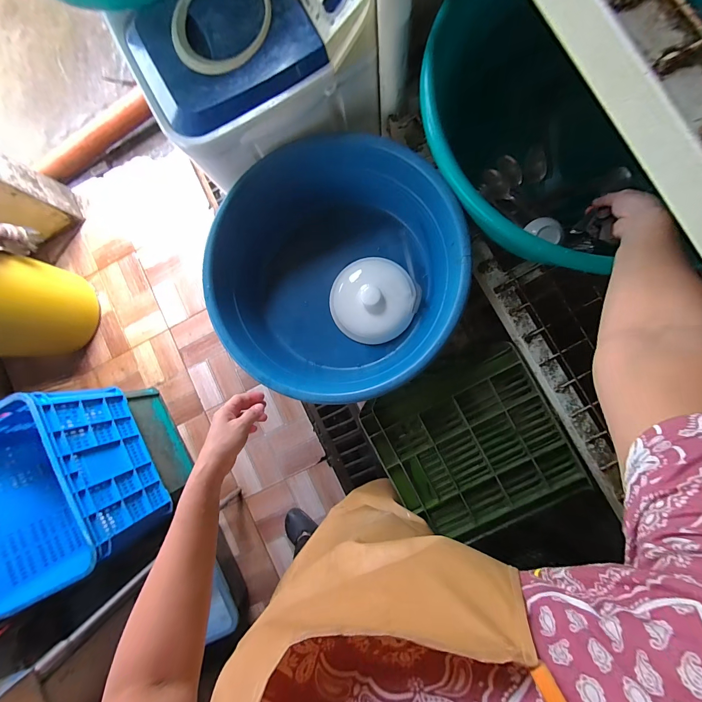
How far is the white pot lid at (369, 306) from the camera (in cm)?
69.6
